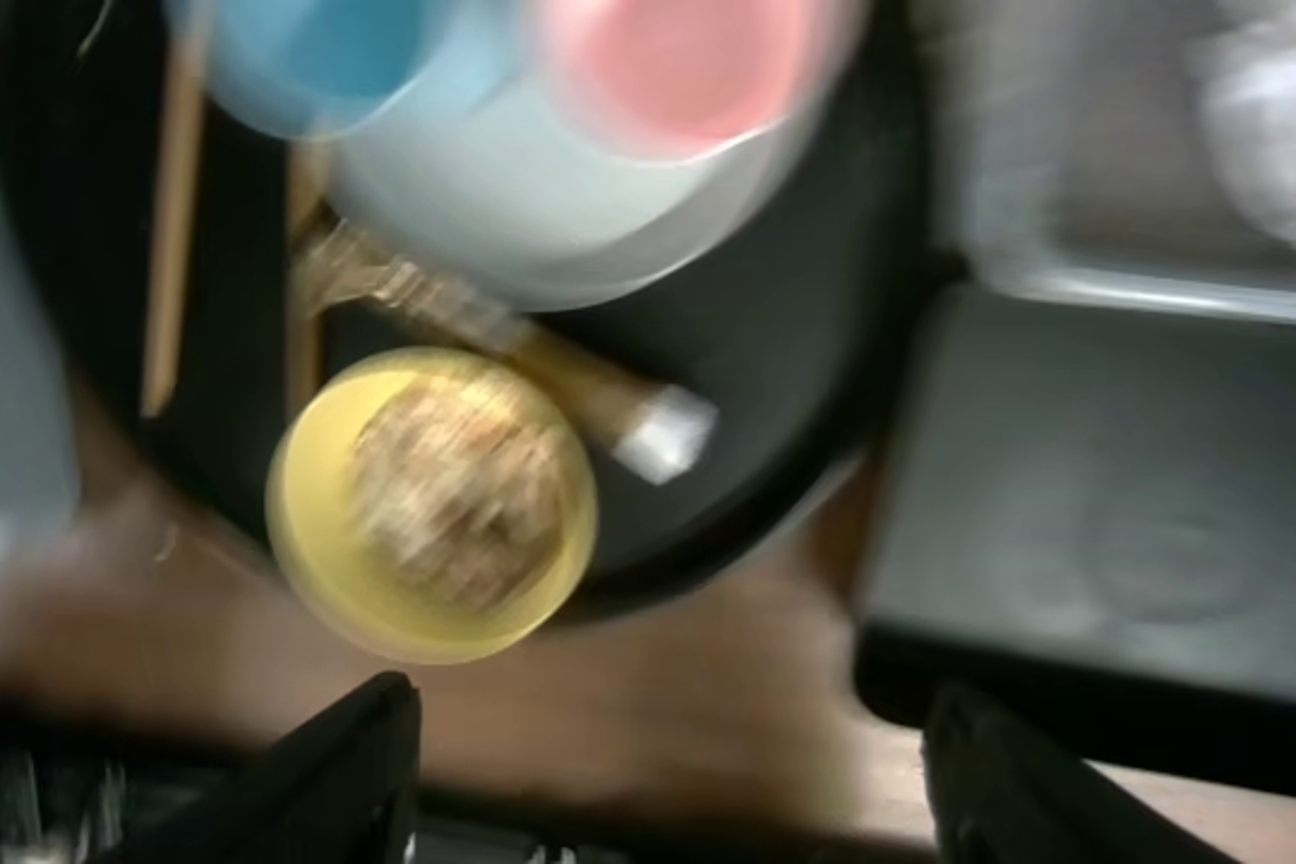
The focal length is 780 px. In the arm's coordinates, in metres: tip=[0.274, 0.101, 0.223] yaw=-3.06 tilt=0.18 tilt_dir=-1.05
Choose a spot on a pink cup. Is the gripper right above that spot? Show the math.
Pink cup: pixel (682, 70)
Spot straight below the gripper: (714, 363)
Gap right in the image: about -0.008 m
Gap up in the image: about 0.097 m
Image right, in the arm's axes = (cos(yaw), sin(yaw)) = (cos(-3.06), sin(-3.06)) = (-0.997, -0.082)
Image up, in the arm's axes = (-sin(yaw), cos(yaw)) = (0.082, -0.997)
Move = gap right * image right + gap up * image up = -0.008 * (-0.997, -0.082) + 0.097 * (0.082, -0.997) = (0.016, -0.096) m
Target = tip + move = (0.274, 0.101) + (0.016, -0.096) = (0.290, 0.005) m
Length of the move = sqrt(0.016^2 + (-0.096)^2) = 0.097 m
Lined up (within 0.02 m)? 0.097 >= 0.02, so no
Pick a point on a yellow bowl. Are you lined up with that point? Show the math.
Yellow bowl: pixel (411, 627)
Spot straight below the gripper: (714, 363)
Gap right in the image: about -0.123 m
Gap up in the image: about -0.106 m
Image right, in the arm's axes = (cos(yaw), sin(yaw)) = (cos(-3.06), sin(-3.06)) = (-0.997, -0.082)
Image up, in the arm's axes = (-sin(yaw), cos(yaw)) = (0.082, -0.997)
Move = gap right * image right + gap up * image up = -0.123 * (-0.997, -0.082) + (-0.106) * (0.082, -0.997) = (0.114, 0.116) m
Target = tip + move = (0.274, 0.101) + (0.114, 0.116) = (0.388, 0.217) m
Length of the move = sqrt(0.114^2 + 0.116^2) = 0.163 m
Lined up (within 0.02 m)? 0.163 >= 0.02, so no
